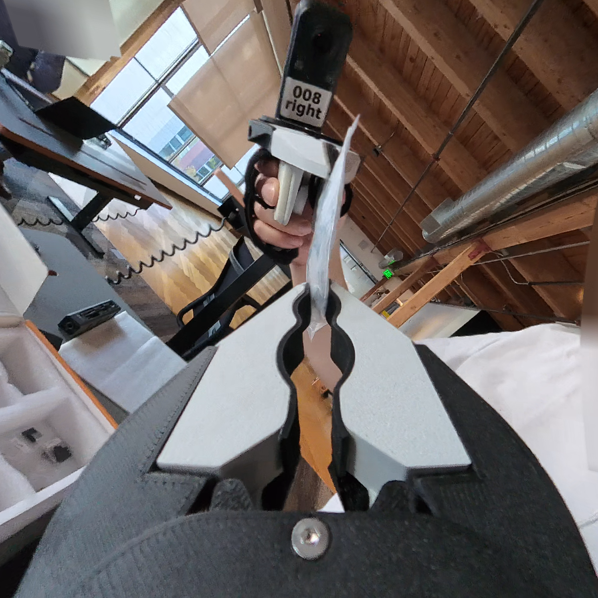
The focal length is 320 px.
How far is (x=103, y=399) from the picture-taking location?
0.686m

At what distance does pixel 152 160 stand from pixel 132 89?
98.0cm

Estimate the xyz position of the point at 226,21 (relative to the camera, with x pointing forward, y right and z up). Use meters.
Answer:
(4.214, -0.851, 3.380)

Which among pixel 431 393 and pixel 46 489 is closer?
pixel 431 393

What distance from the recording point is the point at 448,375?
8.1 centimetres

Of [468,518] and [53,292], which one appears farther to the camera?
[53,292]

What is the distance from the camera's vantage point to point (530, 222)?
2838 millimetres

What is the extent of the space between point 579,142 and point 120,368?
2.438 metres

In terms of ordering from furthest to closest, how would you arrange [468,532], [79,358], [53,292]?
1. [53,292]
2. [79,358]
3. [468,532]

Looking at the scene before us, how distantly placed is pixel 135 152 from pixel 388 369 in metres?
5.599

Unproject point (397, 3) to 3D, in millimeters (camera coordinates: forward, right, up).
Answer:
(2835, 867, 2511)

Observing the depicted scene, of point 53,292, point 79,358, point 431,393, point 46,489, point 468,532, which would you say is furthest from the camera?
point 53,292

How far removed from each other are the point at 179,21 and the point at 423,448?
5318mm

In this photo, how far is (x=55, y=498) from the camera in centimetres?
44.5

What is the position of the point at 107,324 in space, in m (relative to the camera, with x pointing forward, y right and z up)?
(0.874, -0.489, -0.071)

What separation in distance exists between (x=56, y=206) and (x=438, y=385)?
10.439 ft

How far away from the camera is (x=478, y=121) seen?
3.404m

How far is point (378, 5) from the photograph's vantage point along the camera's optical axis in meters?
3.508

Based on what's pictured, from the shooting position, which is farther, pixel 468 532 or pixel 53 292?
pixel 53 292

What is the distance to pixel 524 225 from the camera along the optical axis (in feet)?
9.751

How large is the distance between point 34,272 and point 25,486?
347mm

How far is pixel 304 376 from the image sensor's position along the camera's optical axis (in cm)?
430.3

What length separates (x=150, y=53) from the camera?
4.167 m
